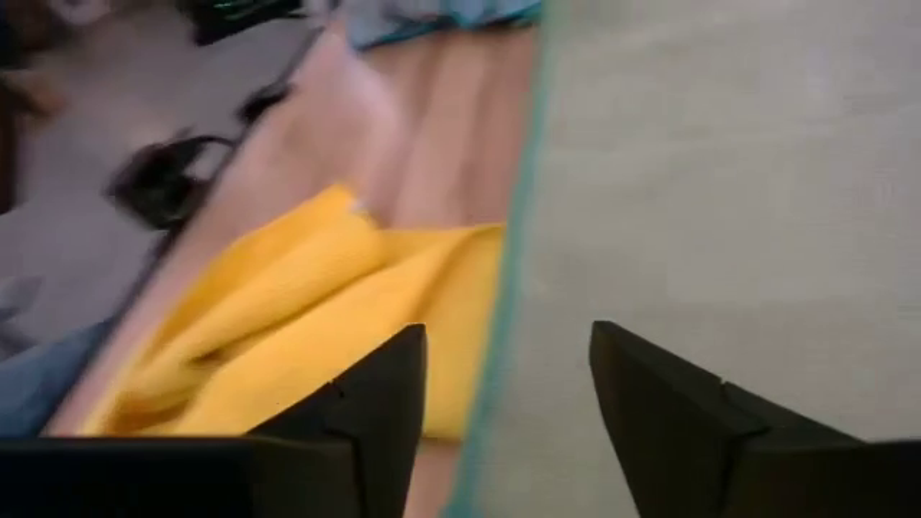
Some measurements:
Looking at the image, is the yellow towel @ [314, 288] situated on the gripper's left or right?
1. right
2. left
2.
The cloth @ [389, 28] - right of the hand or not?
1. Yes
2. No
2.
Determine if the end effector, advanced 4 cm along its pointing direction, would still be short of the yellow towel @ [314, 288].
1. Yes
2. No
1.
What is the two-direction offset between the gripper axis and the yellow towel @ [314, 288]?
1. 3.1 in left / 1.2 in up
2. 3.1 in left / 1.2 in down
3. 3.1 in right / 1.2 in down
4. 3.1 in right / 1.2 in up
2.
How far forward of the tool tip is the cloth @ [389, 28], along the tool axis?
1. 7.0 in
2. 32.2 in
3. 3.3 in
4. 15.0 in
4.
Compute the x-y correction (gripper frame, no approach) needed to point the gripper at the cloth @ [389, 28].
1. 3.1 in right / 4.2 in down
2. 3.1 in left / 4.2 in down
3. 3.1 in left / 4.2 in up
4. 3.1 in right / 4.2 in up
3.
